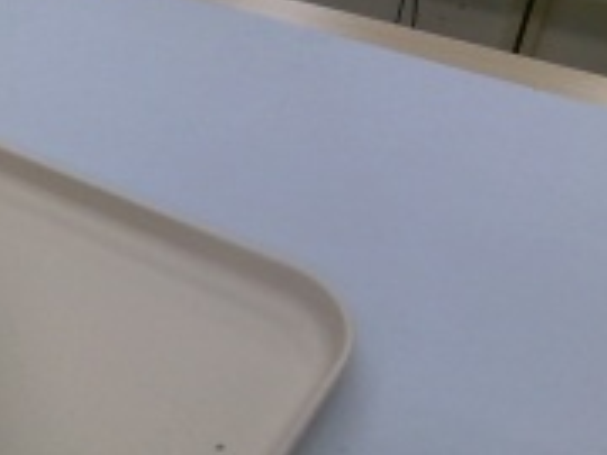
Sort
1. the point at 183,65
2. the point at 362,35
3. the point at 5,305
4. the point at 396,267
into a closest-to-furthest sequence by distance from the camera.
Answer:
the point at 5,305, the point at 396,267, the point at 183,65, the point at 362,35

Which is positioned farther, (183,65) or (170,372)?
(183,65)

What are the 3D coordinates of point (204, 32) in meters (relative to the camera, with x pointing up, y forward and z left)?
(0.118, 0.441, 0.061)

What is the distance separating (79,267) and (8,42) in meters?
0.213

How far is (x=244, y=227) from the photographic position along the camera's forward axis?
0.937 ft

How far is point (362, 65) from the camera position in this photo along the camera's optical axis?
0.423m

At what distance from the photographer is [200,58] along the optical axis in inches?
16.18

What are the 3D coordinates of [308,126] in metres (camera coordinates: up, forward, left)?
(0.049, 0.358, -0.001)

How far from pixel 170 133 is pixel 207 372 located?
0.153 meters

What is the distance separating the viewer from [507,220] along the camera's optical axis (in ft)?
1.020

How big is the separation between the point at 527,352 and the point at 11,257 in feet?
0.586

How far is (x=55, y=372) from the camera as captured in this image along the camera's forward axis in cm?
21.2

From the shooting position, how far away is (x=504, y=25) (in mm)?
1445

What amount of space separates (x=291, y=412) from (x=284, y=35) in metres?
0.293

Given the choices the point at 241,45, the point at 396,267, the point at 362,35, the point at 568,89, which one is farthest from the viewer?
the point at 362,35

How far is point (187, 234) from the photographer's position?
0.263 metres

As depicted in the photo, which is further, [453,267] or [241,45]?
[241,45]

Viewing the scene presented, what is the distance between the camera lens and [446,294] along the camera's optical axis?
0.877 ft

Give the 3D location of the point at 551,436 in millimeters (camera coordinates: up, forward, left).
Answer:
(-61, 219, -71)

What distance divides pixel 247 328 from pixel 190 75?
0.643 ft

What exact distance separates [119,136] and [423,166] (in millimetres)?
138

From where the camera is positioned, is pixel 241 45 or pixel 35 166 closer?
pixel 35 166

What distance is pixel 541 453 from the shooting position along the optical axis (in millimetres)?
214
